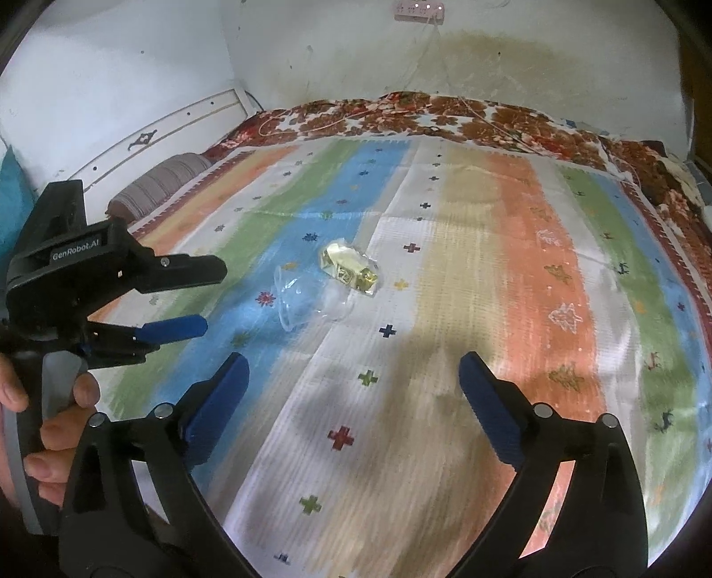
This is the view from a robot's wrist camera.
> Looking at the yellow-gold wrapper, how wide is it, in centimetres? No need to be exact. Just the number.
4
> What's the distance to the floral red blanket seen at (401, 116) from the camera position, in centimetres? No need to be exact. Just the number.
82
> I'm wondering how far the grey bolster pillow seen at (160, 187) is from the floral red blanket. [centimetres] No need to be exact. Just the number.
84
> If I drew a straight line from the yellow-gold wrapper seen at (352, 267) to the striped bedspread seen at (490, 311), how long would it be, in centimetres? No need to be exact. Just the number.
15
